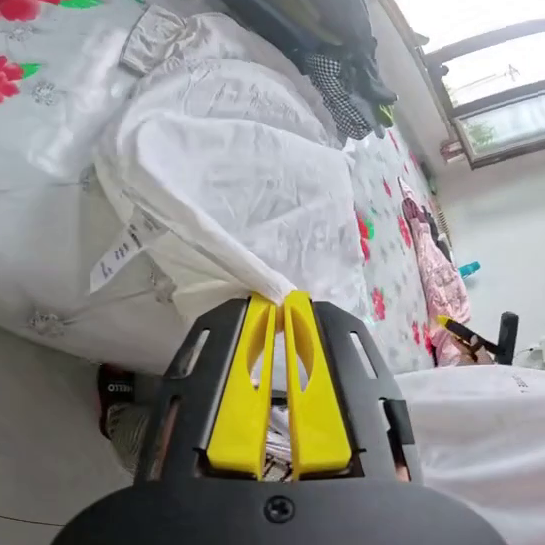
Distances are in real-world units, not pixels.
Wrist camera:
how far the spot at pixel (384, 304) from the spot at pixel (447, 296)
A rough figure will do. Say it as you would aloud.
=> Six hundred one millimetres.
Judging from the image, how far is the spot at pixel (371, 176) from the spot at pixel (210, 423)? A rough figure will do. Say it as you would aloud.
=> Nine hundred nineteen millimetres.
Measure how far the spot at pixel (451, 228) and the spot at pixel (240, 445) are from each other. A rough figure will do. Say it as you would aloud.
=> Two thousand four hundred ninety-four millimetres.
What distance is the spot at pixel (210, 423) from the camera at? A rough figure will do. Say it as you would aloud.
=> Sixty-six millimetres.
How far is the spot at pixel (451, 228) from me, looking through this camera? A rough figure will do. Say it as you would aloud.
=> Two thousand twenty-seven millimetres.
